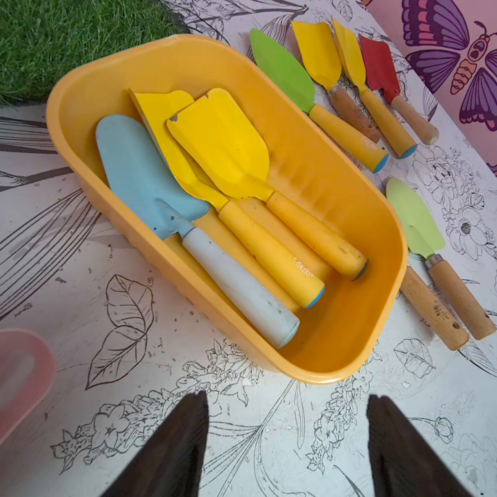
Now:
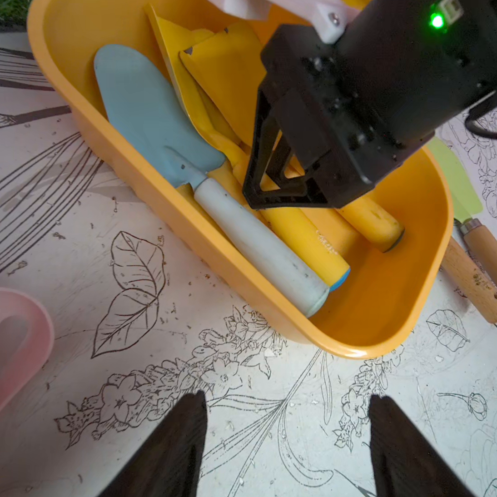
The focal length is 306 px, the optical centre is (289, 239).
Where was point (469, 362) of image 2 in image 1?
[435, 387]
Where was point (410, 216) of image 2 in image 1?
[373, 249]
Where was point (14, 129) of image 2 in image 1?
[25, 188]
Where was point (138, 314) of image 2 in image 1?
[128, 348]
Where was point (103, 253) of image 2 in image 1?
[99, 295]
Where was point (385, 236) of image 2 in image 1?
[351, 268]
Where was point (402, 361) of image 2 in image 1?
[371, 388]
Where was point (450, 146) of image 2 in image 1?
[415, 189]
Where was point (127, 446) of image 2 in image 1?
[115, 470]
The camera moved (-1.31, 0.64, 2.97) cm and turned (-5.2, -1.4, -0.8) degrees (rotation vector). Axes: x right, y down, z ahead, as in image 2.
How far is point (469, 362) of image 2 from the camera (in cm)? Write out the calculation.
In image 1: (435, 387)
Lens distortion: small, but non-square pixels can throw off triangulation
Depth by eye ~ 26.4 cm
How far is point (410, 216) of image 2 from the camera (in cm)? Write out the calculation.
In image 1: (373, 249)
Lens distortion: small
Without the rotation = (373, 249) rotated by (5.2, 1.4, 0.8) degrees = (381, 222)
Parallax in x = 381 - 410 = -29 px
Pixels from centre = 381 - 289 = 92 px
Depth = (focal length * move right - pixels from centre * move ahead) / parallax = (306 * (-1.31) - 92 * 2.97) / (-29) = (-400.86 - 273.24) / (-29) = -674.1 / (-29) = 23.2 cm
